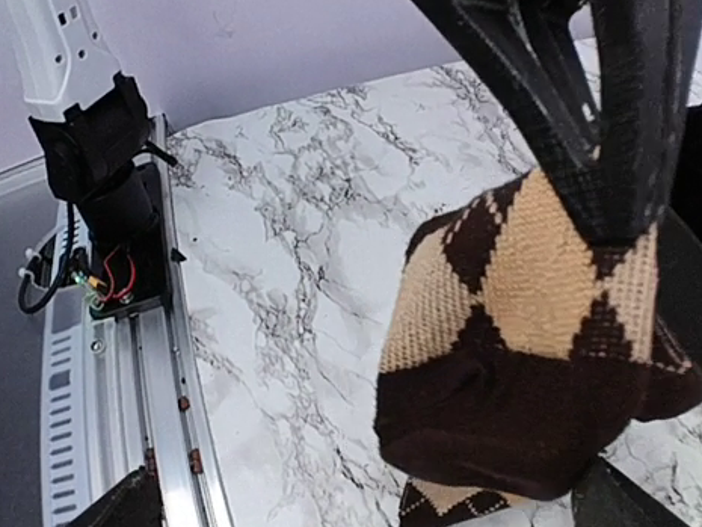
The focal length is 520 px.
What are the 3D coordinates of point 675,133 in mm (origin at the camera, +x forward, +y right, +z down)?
(83, 62, -24)

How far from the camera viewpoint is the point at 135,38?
53.6 centimetres

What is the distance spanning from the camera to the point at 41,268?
0.431 m

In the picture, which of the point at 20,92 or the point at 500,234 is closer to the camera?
the point at 500,234

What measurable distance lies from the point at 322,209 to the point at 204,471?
0.242 meters

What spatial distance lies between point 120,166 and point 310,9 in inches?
13.25

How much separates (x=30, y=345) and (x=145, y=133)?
19.6cm

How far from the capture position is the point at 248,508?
0.274m

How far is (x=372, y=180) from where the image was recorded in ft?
1.538

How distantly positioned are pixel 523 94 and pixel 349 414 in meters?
0.250

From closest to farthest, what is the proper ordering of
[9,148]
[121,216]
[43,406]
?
[43,406] < [121,216] < [9,148]

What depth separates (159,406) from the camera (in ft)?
1.070

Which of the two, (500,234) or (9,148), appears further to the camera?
(9,148)

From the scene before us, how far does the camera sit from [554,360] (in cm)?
9.6

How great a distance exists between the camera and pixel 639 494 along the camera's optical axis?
76 mm

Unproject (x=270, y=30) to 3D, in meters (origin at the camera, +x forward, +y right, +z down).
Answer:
(0.579, -0.097, -0.278)

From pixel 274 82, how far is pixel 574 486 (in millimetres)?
613

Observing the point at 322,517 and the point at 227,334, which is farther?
the point at 227,334

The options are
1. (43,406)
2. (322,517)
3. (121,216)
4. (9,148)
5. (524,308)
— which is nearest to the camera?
(524,308)

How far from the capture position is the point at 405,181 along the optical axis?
1.523 feet

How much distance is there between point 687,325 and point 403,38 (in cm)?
49.7

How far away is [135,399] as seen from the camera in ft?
1.086

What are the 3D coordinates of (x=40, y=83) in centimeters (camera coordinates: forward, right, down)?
(29.5, -21.2, -11.9)
